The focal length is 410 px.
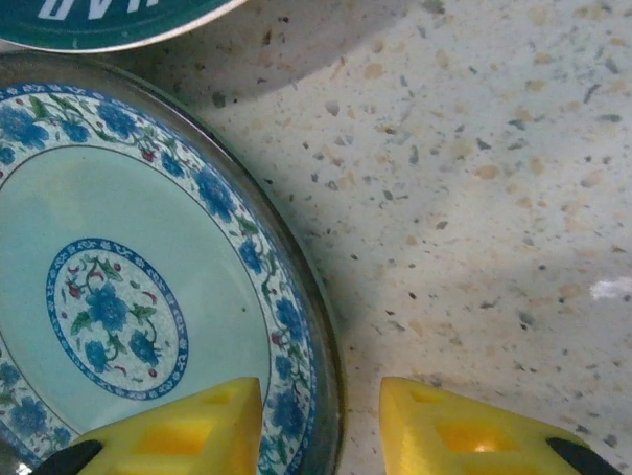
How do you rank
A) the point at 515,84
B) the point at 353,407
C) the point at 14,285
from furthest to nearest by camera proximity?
1. the point at 14,285
2. the point at 353,407
3. the point at 515,84

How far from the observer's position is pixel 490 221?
0.085 metres

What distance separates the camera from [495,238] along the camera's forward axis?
8.5 cm

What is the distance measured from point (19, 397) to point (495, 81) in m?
0.178

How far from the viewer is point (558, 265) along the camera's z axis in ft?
0.272

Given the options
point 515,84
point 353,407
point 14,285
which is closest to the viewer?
point 515,84

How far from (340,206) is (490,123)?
0.116 ft

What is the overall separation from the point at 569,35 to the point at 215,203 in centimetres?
7.7

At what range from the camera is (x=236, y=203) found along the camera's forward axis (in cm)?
9.0

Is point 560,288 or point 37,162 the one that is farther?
point 37,162

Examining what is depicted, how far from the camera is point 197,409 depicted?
0.073 metres

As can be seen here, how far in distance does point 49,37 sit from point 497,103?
0.092 meters

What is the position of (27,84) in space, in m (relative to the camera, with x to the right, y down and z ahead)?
(-0.068, -0.036, 0.096)

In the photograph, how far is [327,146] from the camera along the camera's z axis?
9.2cm

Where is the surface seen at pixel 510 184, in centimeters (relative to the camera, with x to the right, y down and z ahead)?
(3.9, -1.1, 8.2)

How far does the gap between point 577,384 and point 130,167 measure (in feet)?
0.383

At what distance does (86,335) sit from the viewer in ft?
0.424

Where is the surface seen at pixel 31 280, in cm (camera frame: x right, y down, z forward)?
(-9.2, 1.4, 13.0)

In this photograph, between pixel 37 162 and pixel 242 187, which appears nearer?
pixel 242 187

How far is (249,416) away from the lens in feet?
0.255

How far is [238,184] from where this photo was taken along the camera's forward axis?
0.085 metres

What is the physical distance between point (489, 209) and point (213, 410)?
0.067m

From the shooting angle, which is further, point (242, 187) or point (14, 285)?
point (14, 285)
